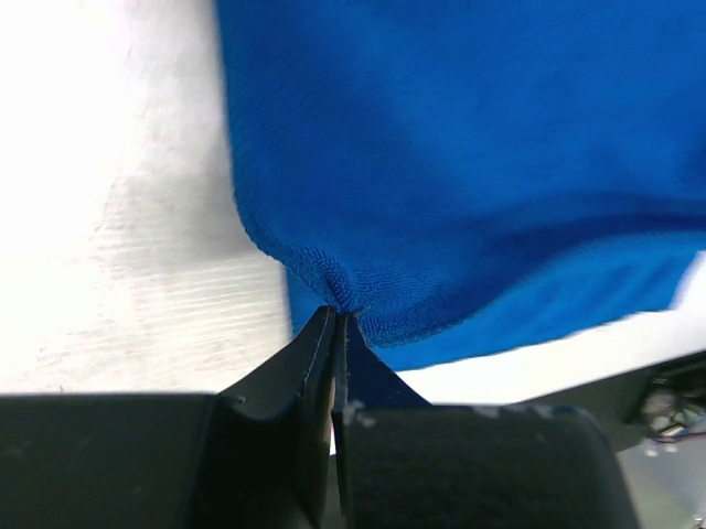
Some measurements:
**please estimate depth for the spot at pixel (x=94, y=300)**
16.7 centimetres

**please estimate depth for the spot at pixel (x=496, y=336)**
25.1 centimetres

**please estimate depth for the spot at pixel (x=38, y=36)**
12.0 centimetres

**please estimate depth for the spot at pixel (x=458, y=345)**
24.3 centimetres

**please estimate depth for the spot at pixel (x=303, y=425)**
6.6 centimetres

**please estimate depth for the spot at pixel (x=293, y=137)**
15.0 centimetres

